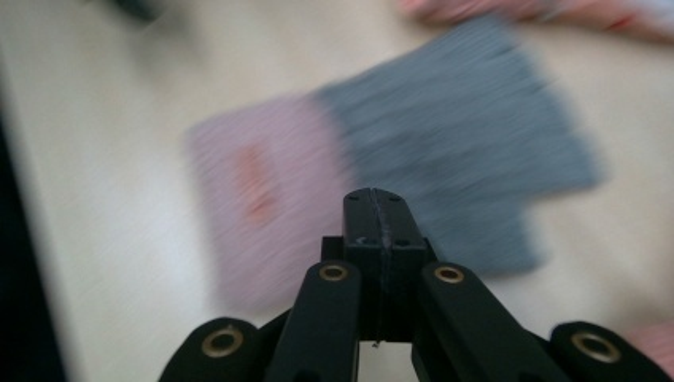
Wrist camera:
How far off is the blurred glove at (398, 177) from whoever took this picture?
0.143 metres
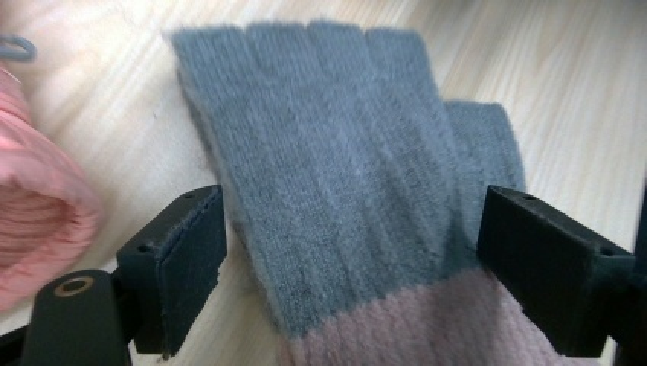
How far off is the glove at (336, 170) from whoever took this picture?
0.099 metres
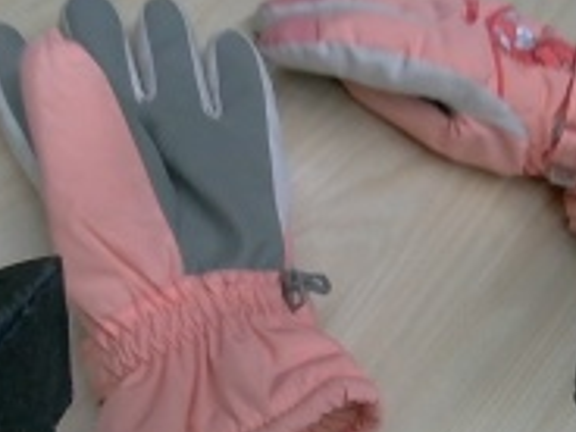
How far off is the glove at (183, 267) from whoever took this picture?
0.227 metres
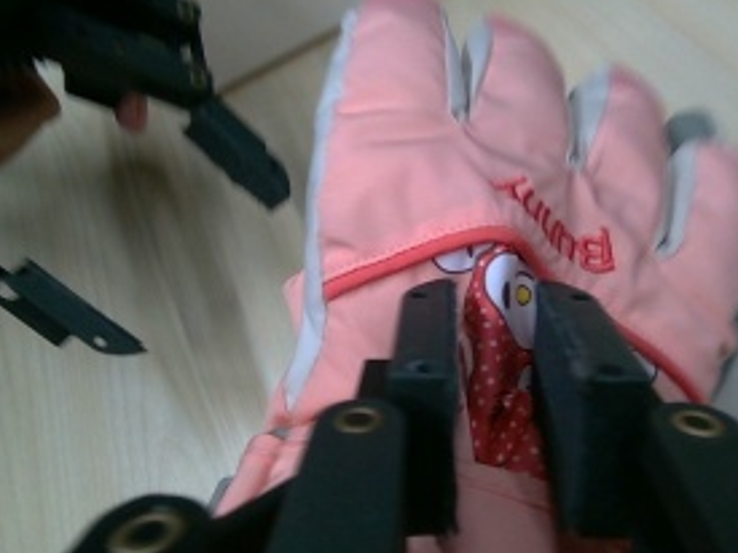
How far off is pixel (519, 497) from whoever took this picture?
0.083 metres
